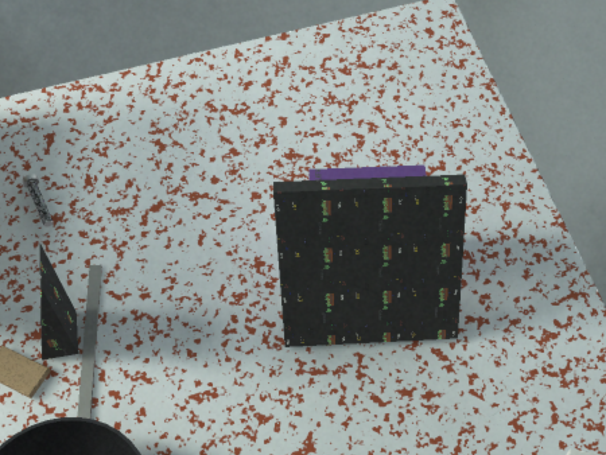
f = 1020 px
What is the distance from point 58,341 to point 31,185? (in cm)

19.2

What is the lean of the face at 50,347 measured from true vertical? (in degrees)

0

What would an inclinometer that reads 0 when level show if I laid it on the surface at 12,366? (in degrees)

0

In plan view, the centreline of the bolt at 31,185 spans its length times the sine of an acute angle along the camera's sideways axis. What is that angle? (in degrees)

22

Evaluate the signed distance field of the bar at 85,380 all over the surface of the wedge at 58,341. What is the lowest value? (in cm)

0.5

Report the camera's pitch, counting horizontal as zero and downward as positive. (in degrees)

60

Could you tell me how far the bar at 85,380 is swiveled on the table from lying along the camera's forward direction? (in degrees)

2

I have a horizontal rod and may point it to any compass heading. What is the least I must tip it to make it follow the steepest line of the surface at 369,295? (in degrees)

68

